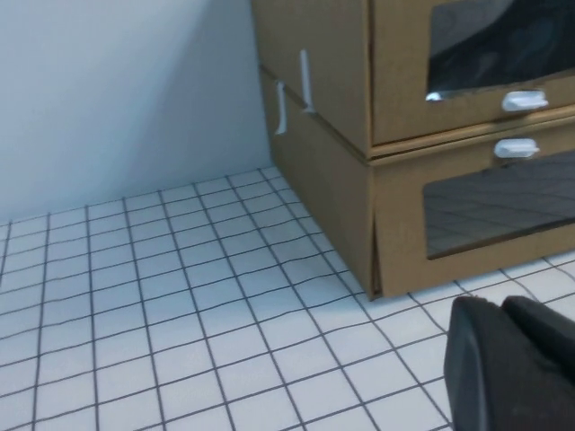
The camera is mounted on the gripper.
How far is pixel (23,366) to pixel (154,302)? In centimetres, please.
12.7
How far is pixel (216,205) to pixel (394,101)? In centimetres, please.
35.0
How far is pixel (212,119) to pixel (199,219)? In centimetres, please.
15.8
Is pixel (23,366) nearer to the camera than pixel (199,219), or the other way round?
pixel (23,366)
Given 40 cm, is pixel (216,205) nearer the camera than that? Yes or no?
no
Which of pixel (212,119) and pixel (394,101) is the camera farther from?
pixel (212,119)
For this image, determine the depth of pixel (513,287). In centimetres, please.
50.6
